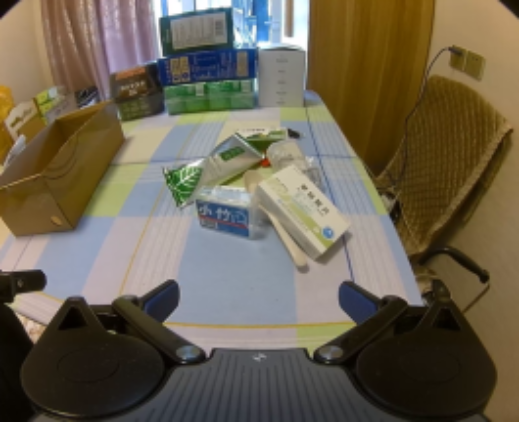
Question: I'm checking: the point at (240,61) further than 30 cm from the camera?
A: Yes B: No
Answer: A

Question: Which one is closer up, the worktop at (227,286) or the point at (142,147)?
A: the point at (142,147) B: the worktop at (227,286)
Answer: B

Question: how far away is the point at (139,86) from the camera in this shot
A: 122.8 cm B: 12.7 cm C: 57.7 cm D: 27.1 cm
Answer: C

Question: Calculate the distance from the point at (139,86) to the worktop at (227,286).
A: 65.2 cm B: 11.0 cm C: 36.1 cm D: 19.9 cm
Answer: A

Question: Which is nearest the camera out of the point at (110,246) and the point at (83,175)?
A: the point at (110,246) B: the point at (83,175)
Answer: A

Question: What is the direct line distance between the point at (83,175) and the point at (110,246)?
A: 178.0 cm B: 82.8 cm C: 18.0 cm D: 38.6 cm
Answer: C

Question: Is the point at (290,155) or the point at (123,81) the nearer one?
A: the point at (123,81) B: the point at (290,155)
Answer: B

